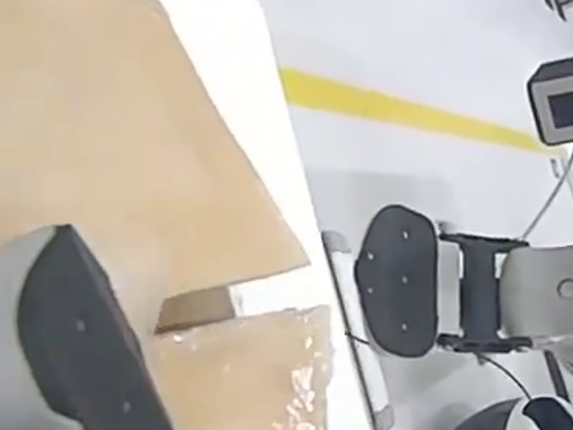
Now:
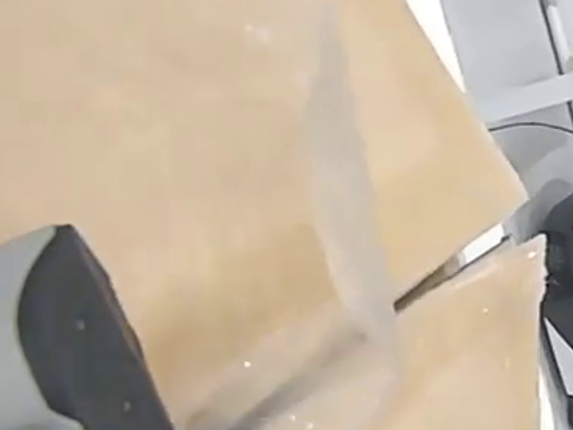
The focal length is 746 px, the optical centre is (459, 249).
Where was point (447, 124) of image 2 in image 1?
[219, 174]
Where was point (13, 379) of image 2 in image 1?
on the gripper
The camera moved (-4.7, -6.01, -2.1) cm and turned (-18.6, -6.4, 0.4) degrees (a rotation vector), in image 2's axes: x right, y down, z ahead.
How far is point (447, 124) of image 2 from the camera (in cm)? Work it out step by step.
In image 1: (219, 174)
Lens distortion: small
With the camera's turn undone = (219, 174) rotated by (18.6, 6.4, -0.4) degrees = (290, -81)
Parallax in y = -81 - 124 = -205 px
Pixels from centre = -81 - 249 = -330 px
Depth = (focal length * move down - pixels from centre * move ahead) / parallax = (746 * (-6.01) - (-330) * (-2.1)) / (-205) = (-4483.46 - 693) / (-205) = -5176.46 / (-205) = 25.3 cm
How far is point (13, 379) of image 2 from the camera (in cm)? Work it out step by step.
In image 1: it moves with the camera, so can't triangulate
Depth by eye ~ 8.1 cm
